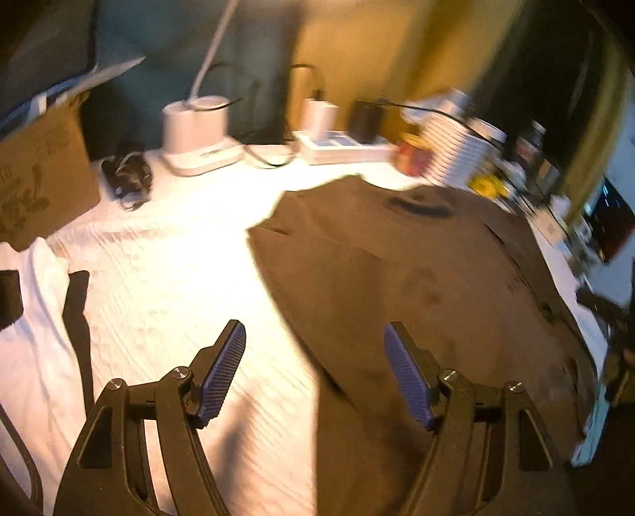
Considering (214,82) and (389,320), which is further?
(214,82)

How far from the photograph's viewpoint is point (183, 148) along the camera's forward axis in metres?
0.26

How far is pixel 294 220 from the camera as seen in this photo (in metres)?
0.23

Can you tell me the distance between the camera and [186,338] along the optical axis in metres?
0.14

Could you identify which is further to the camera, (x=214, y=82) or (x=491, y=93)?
(x=491, y=93)

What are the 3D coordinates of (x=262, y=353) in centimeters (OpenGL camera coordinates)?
(-3.5, -5.9, -14.9)

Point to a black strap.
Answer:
(78,317)

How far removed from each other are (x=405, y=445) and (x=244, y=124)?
415 mm

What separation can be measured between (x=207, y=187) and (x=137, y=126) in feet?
0.54

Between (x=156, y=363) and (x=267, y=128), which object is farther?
(x=267, y=128)

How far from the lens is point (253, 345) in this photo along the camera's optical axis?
152 mm

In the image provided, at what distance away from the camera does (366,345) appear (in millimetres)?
165

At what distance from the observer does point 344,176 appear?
29.1 cm

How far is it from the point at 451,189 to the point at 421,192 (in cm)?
6.7

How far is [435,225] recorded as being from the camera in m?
0.29

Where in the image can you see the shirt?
(416,278)

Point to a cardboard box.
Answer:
(40,178)

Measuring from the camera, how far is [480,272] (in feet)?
0.82

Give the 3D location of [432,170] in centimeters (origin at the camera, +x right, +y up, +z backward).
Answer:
(20.4, 16.1, -37.0)

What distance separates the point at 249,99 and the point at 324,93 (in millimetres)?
109

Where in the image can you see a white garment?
[36,317]
